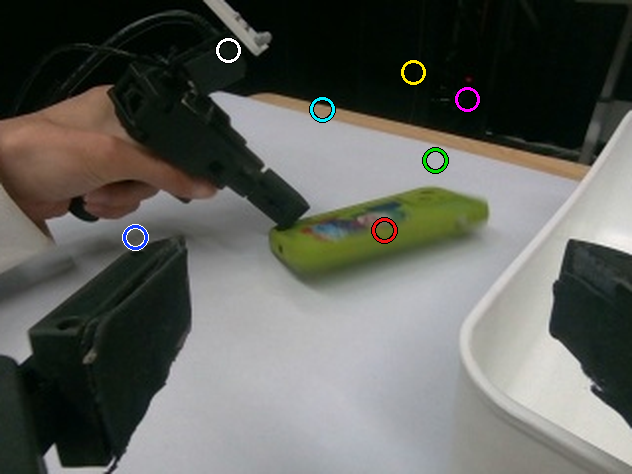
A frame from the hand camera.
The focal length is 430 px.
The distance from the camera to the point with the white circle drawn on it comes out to 9.6 inches.
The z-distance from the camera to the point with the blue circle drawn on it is 13.1 inches.
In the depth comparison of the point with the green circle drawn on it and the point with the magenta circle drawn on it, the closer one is the point with the green circle drawn on it.
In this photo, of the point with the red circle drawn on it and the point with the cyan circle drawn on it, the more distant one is the point with the cyan circle drawn on it.
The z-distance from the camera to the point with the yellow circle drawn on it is 59.8 inches.
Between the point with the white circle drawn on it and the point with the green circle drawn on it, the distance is 10.4 inches.
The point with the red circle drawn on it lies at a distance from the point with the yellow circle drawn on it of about 55.0 inches.
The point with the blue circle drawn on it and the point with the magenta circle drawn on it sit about 73.4 inches from each other.
